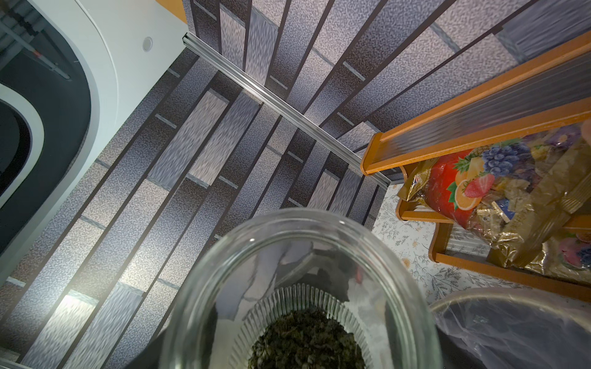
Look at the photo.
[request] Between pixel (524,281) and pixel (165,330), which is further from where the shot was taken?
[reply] pixel (524,281)
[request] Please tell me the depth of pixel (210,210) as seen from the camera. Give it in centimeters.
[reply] 71.1
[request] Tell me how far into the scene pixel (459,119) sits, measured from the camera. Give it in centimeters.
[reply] 31.7
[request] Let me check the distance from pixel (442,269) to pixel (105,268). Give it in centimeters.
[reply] 94.1
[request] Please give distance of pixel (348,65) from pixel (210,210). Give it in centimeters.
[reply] 59.4
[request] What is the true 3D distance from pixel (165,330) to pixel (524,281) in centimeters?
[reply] 55.0
